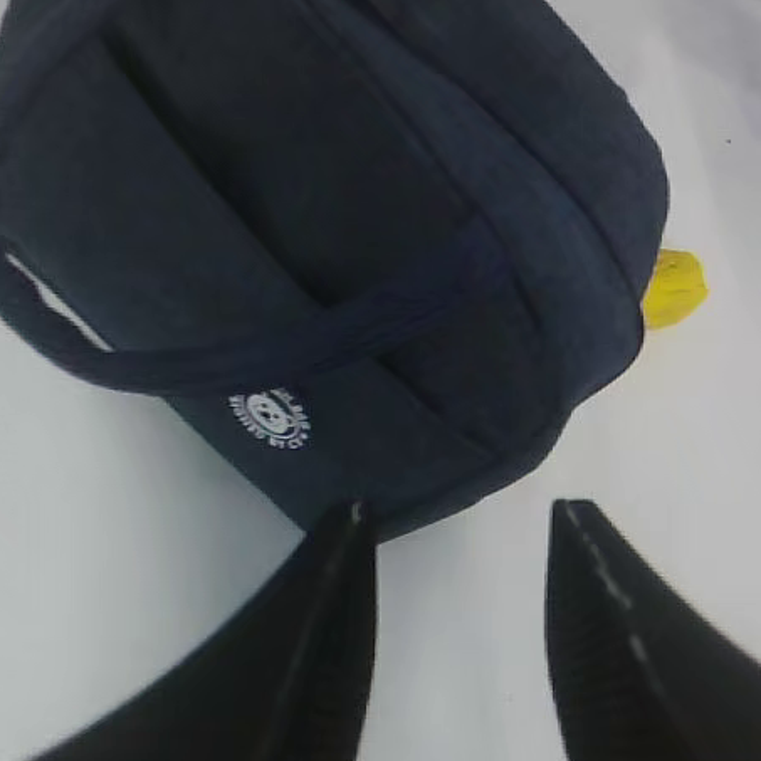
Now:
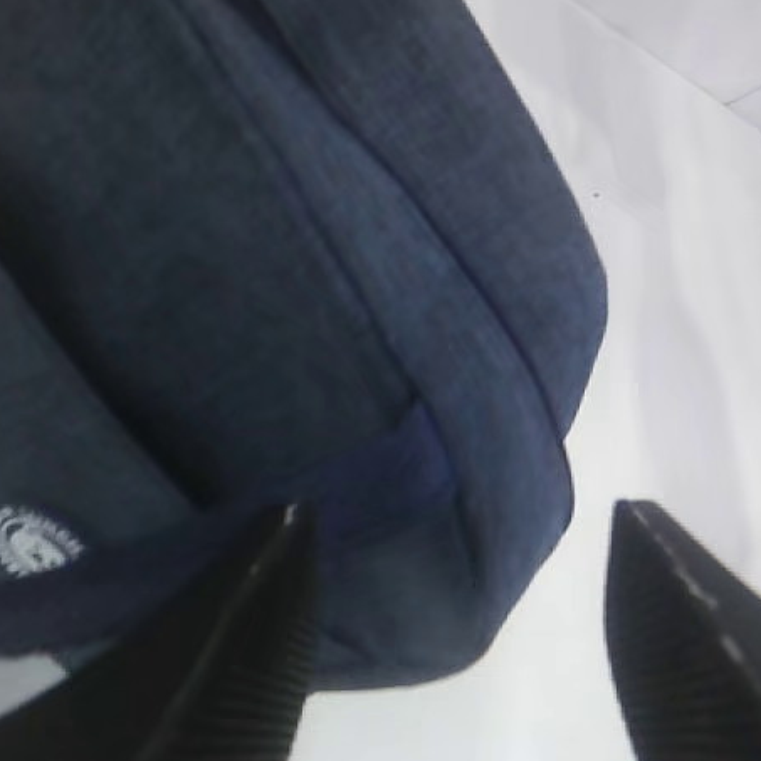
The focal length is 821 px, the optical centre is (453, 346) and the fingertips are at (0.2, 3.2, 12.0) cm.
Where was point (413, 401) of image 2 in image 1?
[473, 212]
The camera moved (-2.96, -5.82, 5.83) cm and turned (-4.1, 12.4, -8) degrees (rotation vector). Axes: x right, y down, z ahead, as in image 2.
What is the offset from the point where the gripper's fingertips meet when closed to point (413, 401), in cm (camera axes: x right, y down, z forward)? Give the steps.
Same point in image 1: (473, 212)
Lens distortion: small
Corrected for the turn = (473, 212) rotated by (4.1, -12.4, 8) degrees = (316, 140)
Shift in y = 140 − 401 = -261 px
Pixels from centre = 140 − 346 = -206 px
Depth = (focal length × move down − pixels from centre × move ahead) ÷ shift = (821 × (-5.82) − (-206) × 5.83) ÷ (-261) = (-4778.22 − (-1200.98)) ÷ (-261) = -3577.24 ÷ (-261) = 13.7 cm
Right of the camera = (x − centre x) × depth ÷ focal length = (413 − 453) × 13.7 ÷ 821 = -0.7 cm
Down from the camera = (y − centre y) × depth ÷ focal length = (401 − 346) × 13.7 ÷ 821 = 0.9 cm
Offset = (right, down, depth) − fingertips = (-0.7, 0.9, 13.7) − (0.2, 3.2, 12.0) = (-0.9, -2.3, 1.7) cm
Between the fingers? no
